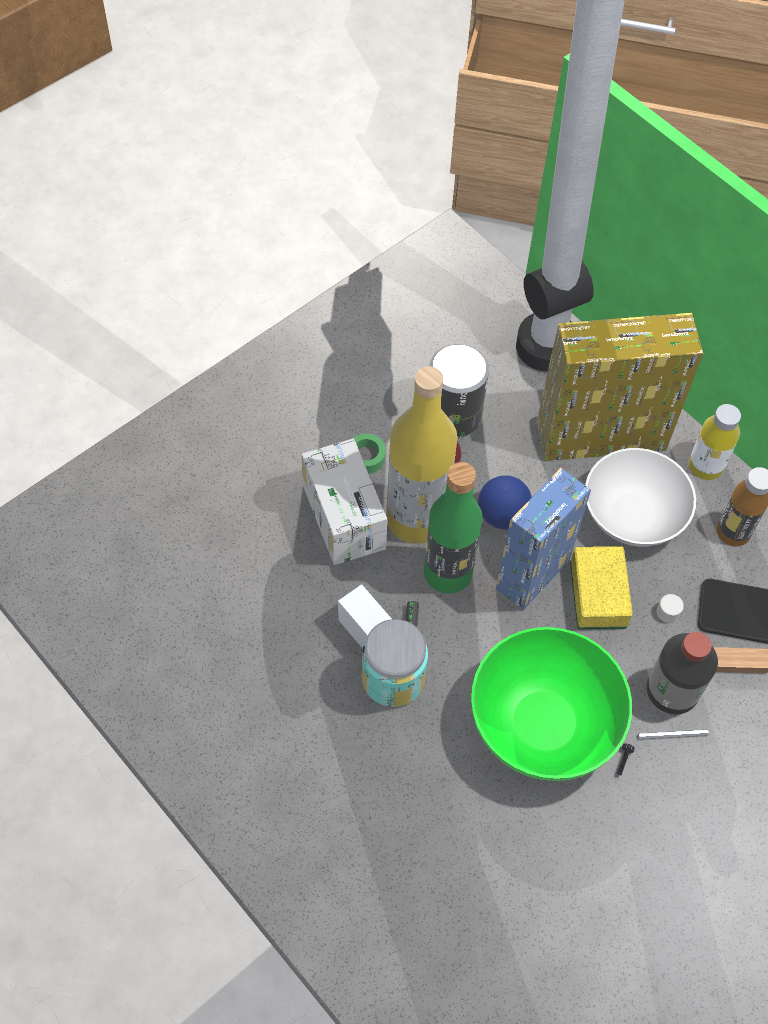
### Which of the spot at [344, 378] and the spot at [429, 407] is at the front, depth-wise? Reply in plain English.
Of the two, the spot at [344, 378] and the spot at [429, 407], the one nearest the camera is the spot at [429, 407].

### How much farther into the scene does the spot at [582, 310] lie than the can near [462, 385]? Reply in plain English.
The depth gap between the can near [462, 385] and the farther spot at [582, 310] is 0.57 meters.

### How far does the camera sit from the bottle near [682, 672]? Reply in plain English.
The camera is separated from the bottle near [682, 672] by 1.51 meters.

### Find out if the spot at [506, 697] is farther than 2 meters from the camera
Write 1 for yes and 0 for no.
0

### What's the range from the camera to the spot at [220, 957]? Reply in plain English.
The distance between the lens and the spot at [220, 957] is 2.23 meters.

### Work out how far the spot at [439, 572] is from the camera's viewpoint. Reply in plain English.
The spot at [439, 572] appears at a camera distance of 1.62 meters.

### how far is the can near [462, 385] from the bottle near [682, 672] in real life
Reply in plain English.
The Euclidean distance from the bottle near [682, 672] to the can near [462, 385] measures 0.44 meters.

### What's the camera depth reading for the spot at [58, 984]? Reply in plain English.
In this image, the depth of the spot at [58, 984] is roughly 2.20 meters.

